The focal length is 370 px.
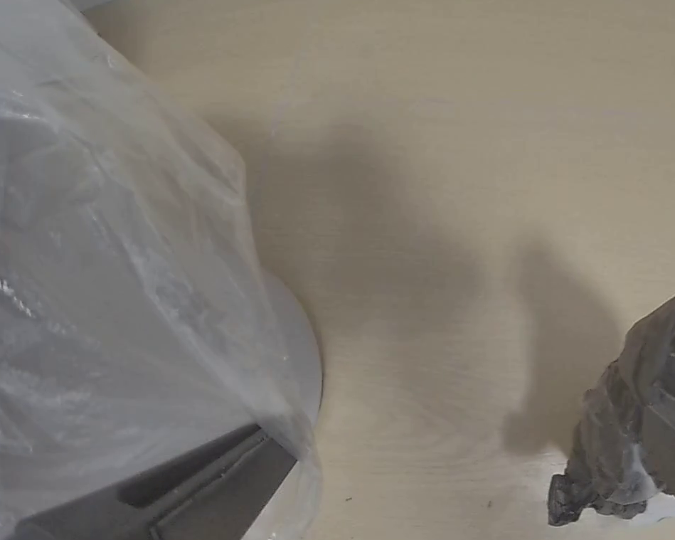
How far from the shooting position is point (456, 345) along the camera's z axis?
251 millimetres

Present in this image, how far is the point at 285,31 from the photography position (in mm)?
372

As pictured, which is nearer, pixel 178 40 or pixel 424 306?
pixel 424 306

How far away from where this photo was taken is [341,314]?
286mm

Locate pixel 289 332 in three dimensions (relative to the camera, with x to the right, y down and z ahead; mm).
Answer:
(-38, 48, 295)

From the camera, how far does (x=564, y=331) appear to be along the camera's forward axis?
0.736ft

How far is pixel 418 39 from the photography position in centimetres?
31.5

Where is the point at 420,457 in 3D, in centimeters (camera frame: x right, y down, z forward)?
(5.2, 13.4, 24.5)

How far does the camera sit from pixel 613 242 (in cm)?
22.1

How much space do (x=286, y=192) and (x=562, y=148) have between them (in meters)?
0.239

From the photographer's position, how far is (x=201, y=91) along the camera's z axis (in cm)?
39.0

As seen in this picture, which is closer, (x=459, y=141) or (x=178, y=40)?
(x=459, y=141)

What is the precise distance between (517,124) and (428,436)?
25.7 centimetres

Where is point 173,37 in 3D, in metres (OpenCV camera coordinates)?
(-0.237, -0.291, 0.438)

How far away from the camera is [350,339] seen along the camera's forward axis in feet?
0.918

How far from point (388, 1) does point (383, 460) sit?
434mm

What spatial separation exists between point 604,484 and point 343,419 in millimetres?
182

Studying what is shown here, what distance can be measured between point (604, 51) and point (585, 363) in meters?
0.293

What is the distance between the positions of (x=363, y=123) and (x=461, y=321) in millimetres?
190

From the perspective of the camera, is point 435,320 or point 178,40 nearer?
point 435,320

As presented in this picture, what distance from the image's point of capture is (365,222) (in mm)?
294
